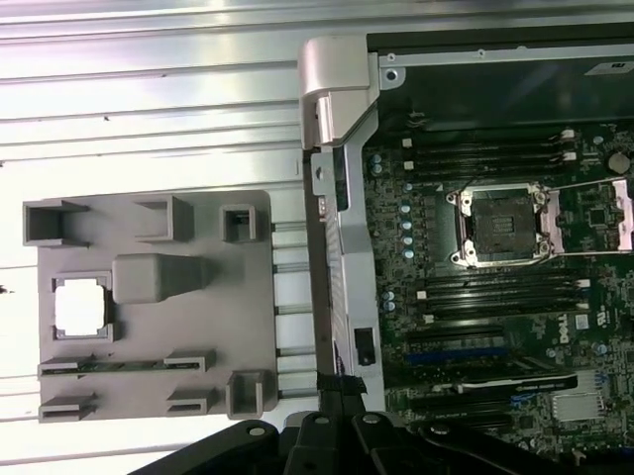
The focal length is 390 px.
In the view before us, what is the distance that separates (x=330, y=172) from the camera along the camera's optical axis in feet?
0.737

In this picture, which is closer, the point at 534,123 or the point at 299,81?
the point at 299,81

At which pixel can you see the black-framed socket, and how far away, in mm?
(500,226), 361 mm

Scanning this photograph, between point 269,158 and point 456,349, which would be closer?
point 456,349

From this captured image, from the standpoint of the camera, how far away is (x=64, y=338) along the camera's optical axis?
35.0cm

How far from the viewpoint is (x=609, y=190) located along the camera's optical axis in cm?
36.7

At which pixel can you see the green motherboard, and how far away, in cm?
[584,328], 36.2 cm

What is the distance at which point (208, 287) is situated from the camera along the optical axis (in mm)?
367

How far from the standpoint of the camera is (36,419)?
14.38 inches

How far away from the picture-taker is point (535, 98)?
29.8 cm

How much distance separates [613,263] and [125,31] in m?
0.520

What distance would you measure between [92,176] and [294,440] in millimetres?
359

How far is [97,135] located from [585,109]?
445mm

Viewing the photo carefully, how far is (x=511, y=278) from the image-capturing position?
0.360 metres

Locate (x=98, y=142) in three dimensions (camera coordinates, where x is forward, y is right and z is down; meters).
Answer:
(0.376, -0.210, -0.098)

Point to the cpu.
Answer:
[80, 306]

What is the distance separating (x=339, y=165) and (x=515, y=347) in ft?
0.849

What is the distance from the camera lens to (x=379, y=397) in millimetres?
205

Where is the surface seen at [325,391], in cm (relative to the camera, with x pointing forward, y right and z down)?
(14.8, 0.4, 5.6)
